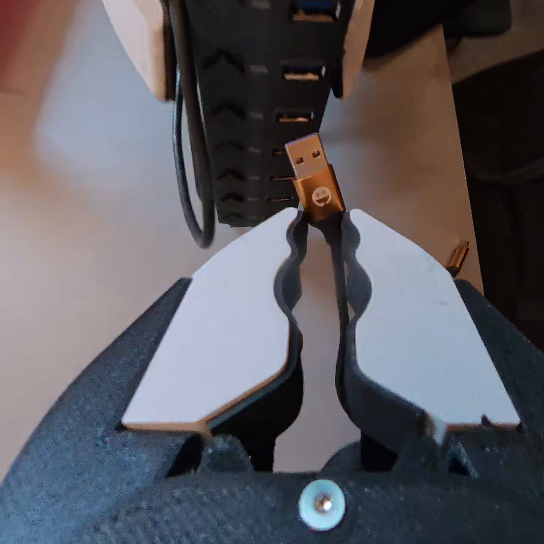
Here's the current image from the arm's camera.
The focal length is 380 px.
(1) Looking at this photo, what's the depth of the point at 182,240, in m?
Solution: 0.265 m
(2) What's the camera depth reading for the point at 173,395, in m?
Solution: 0.073 m
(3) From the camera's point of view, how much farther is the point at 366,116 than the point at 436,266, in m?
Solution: 0.183 m
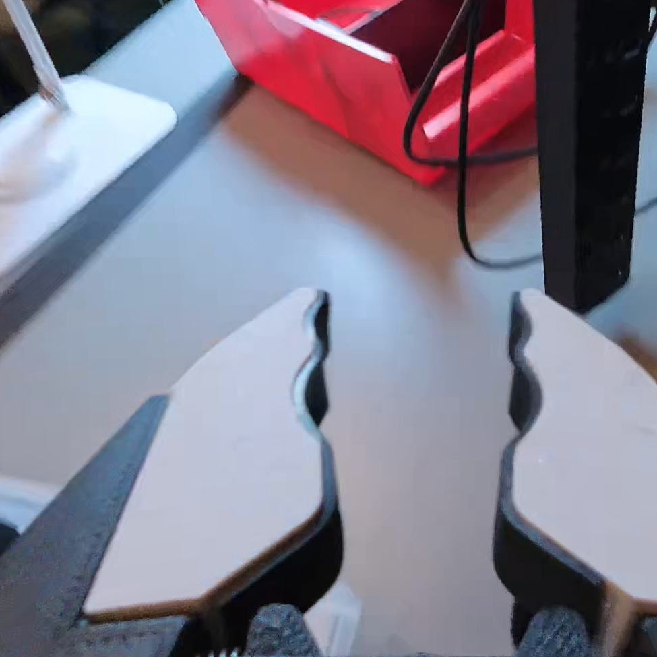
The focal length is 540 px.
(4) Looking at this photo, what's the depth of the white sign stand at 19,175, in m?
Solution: 0.509 m
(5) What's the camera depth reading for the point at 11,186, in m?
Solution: 0.503 m
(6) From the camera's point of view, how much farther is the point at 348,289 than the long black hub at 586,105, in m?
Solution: 0.166 m
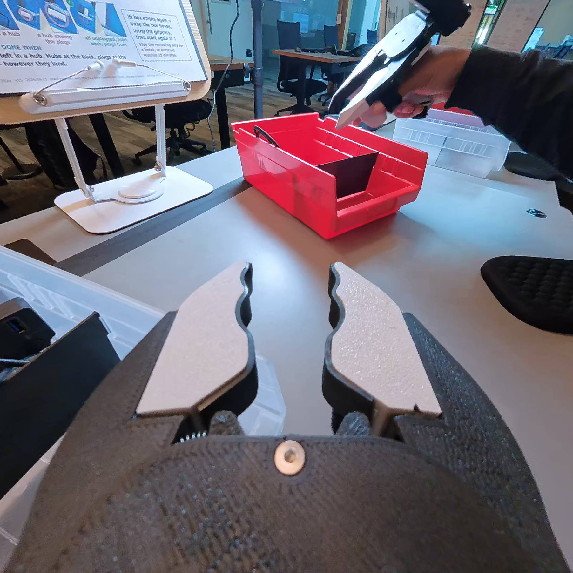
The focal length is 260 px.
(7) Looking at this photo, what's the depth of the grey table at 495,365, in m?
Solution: 0.261 m
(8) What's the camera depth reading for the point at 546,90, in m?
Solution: 0.290 m
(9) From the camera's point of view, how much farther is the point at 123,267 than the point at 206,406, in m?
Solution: 0.272 m
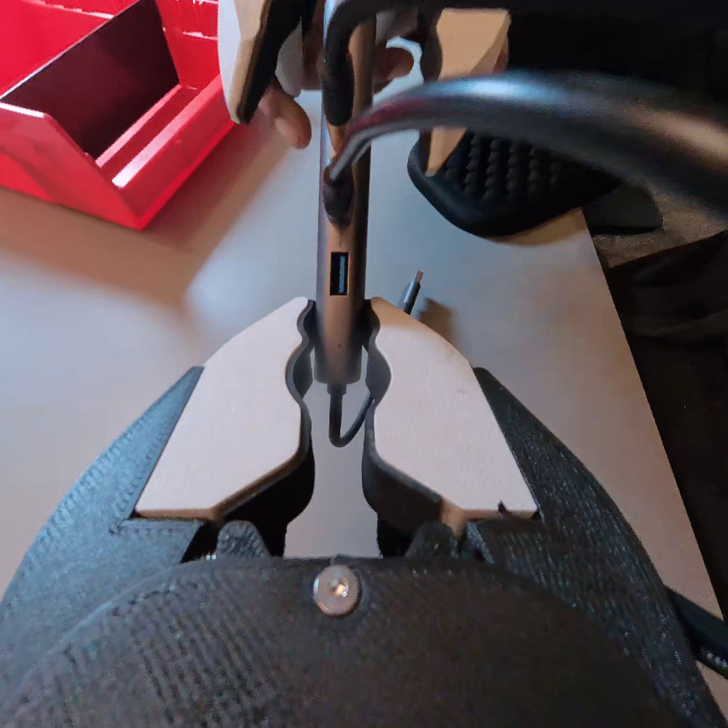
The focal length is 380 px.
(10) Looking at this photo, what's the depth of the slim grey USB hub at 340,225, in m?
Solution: 0.103 m
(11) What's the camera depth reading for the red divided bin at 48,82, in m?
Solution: 0.249 m
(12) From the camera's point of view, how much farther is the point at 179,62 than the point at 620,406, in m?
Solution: 0.094 m
